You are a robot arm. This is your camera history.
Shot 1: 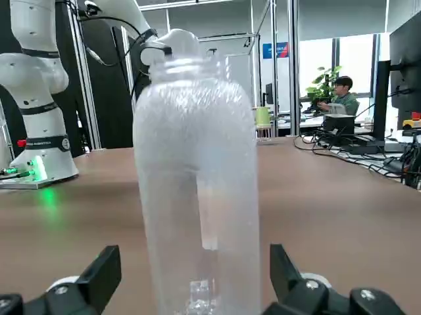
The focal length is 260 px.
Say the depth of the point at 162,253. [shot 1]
17.9 centimeters.

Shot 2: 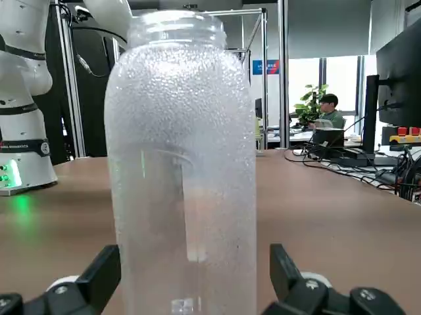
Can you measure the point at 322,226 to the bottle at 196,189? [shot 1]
33.2 centimeters.

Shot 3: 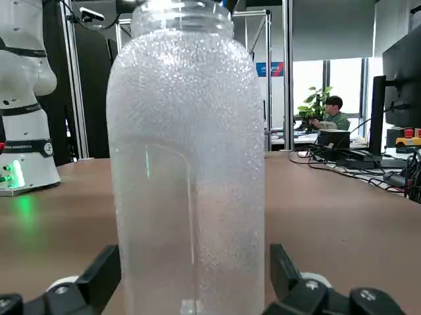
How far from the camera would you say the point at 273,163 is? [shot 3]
106.0 centimeters.

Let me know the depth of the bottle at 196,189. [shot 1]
16.4 centimeters.

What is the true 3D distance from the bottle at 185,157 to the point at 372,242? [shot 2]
36.7 centimeters.

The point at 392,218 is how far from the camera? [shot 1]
42.7 centimeters.

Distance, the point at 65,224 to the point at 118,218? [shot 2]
43.0 centimeters.

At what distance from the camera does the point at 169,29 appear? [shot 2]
12.3 centimeters.

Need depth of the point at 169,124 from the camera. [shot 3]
11.4 centimeters.

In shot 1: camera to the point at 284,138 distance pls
136.9 centimeters.

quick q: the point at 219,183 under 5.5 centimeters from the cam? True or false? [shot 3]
False.

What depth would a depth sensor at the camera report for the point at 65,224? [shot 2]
48.9 centimeters.

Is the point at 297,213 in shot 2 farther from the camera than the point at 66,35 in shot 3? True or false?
False.

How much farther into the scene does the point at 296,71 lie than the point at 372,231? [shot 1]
97.9 centimeters.

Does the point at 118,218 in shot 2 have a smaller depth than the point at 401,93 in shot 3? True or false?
True.

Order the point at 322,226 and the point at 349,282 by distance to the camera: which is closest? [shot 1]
The point at 349,282.

